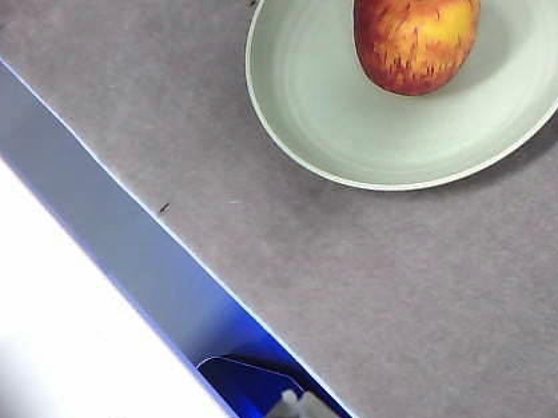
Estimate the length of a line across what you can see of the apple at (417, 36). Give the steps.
Physical size ≈ 6.5 cm
Edge pixels: (355, 36), (475, 36)
Size in the image = 475 − 355 = 120 px
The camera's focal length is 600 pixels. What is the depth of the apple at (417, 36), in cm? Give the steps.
Distance = focal length × physical size / size in the image = 600 × 6.5 / 120 = 32.5 cm
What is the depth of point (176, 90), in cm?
42.0
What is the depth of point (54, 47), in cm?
45.4
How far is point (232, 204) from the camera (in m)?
0.388
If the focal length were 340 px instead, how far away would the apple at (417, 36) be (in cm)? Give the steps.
Distance = focal length × physical size / size in the image = 340 × 6.5 / 120 = 18.4 cm
